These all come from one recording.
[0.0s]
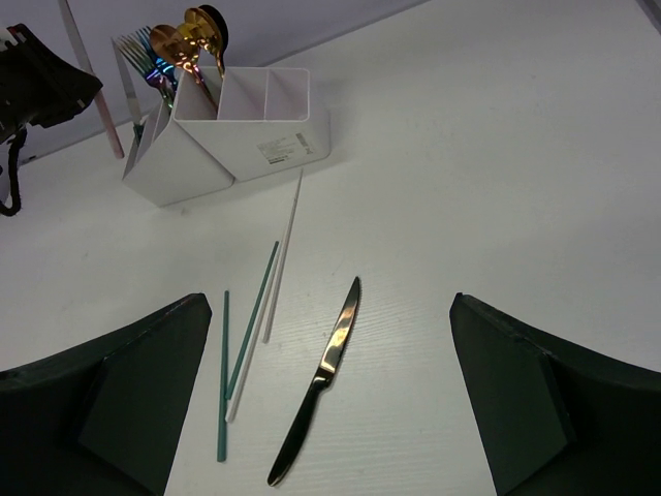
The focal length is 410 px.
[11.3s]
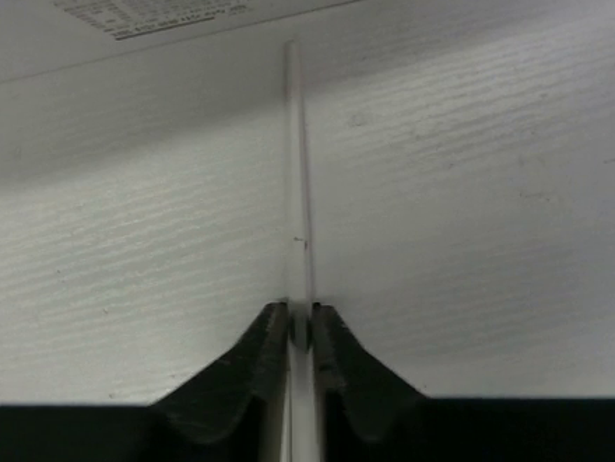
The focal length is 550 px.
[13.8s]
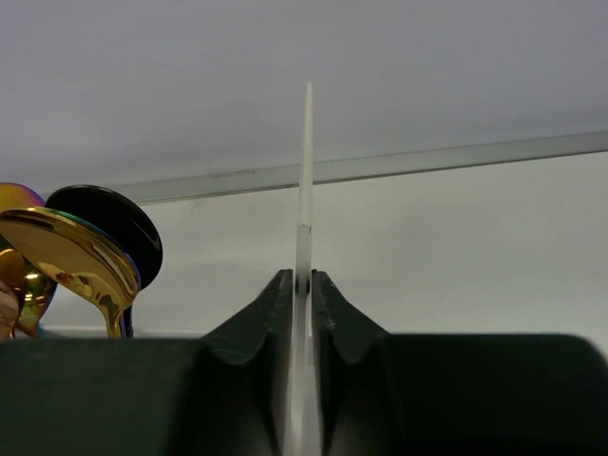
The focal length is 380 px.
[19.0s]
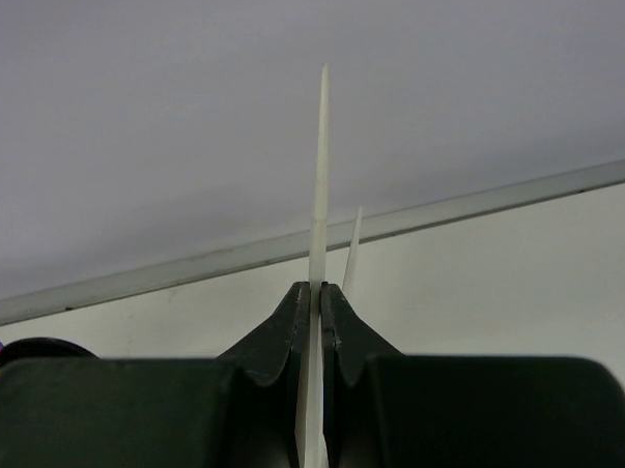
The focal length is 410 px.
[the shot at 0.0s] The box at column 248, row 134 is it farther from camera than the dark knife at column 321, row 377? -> yep
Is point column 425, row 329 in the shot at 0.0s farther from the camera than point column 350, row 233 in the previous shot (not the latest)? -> yep
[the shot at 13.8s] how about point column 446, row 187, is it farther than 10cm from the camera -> yep
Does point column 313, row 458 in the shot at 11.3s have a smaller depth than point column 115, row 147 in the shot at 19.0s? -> yep
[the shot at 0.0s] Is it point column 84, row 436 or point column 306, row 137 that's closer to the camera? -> point column 84, row 436
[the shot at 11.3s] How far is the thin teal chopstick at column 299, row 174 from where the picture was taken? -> around 14.4cm
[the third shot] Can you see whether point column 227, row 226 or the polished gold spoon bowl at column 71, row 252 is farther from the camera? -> point column 227, row 226
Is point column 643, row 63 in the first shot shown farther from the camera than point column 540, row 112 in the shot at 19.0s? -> yep
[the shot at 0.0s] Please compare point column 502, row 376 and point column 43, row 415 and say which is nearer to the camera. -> point column 43, row 415
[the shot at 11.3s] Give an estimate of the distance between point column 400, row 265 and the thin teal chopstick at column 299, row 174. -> around 3.7cm
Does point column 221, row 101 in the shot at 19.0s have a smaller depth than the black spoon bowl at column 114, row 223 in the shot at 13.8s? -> nope
